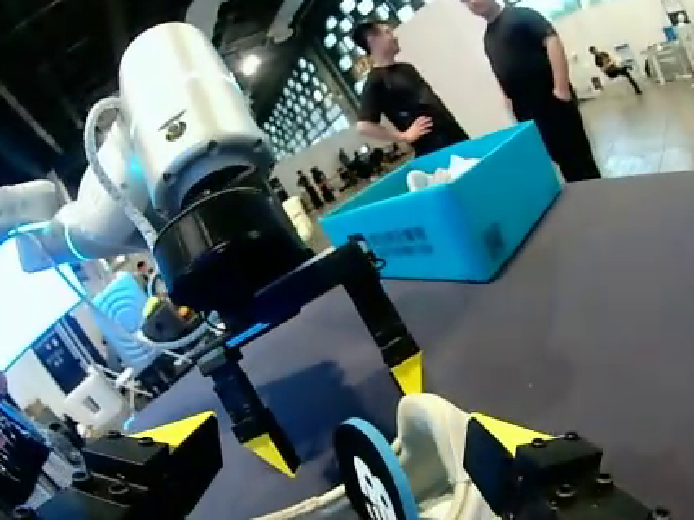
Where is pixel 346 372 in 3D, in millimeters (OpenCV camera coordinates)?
(-1, 143, 420)

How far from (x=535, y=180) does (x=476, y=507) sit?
51.8cm

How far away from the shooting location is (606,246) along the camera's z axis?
0.333m

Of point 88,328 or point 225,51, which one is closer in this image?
point 88,328

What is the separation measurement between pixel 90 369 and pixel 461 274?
14.888 feet

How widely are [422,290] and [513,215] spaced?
0.178 m

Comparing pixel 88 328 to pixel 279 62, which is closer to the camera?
pixel 88 328

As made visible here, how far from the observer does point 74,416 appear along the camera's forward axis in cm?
289.6

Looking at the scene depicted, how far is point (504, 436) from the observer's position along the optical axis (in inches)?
3.15

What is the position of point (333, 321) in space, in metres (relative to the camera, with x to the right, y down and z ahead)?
(-0.024, 0.106, 0.582)

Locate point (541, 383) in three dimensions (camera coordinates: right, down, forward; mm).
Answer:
(163, 99, 238)

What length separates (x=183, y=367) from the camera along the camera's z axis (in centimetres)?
269.6

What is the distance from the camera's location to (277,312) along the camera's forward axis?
7.90 inches

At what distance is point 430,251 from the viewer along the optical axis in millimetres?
481

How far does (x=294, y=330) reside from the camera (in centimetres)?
64.5

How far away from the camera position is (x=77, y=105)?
3862 mm

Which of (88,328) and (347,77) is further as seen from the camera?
(347,77)

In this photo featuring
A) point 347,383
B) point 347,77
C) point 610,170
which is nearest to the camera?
point 347,383

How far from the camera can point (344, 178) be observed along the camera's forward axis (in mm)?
6702

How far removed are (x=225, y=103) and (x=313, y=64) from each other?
7271 millimetres

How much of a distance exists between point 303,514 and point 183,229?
0.471 ft

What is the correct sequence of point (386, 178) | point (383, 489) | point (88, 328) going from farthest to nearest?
1. point (88, 328)
2. point (386, 178)
3. point (383, 489)

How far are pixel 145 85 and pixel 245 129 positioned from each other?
0.099 m
